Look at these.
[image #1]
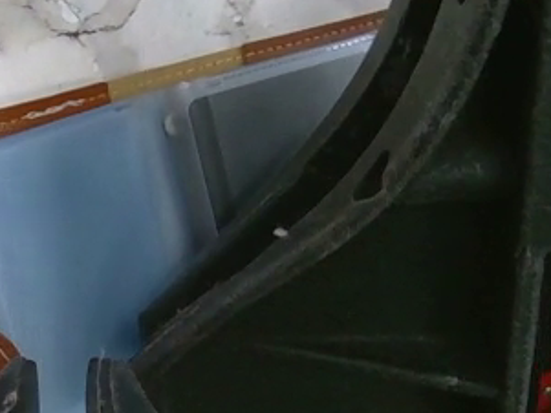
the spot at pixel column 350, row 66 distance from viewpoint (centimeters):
23.1
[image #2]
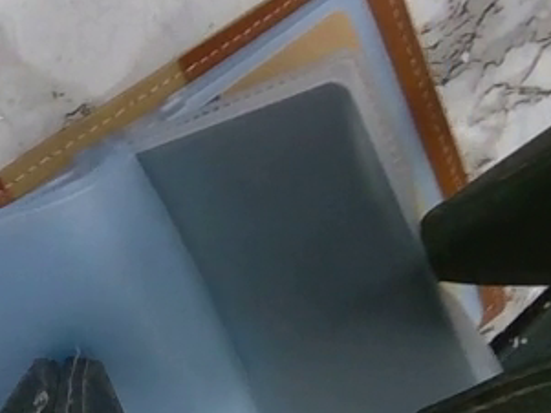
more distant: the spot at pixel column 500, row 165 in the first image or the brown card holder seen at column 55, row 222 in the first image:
brown card holder seen at column 55, row 222 in the first image
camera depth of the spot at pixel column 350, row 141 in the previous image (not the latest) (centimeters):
17.5
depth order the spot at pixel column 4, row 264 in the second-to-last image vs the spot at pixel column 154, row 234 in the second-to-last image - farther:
spot at pixel column 154, row 234 in the second-to-last image
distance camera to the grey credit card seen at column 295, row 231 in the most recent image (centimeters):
14.6
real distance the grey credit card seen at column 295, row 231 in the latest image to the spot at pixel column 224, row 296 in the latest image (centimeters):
2.2
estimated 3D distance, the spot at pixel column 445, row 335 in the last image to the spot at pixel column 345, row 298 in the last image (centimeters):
1.8
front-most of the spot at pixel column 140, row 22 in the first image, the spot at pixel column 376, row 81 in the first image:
spot at pixel column 376, row 81 in the first image
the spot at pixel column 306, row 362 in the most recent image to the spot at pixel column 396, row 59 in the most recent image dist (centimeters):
8.0
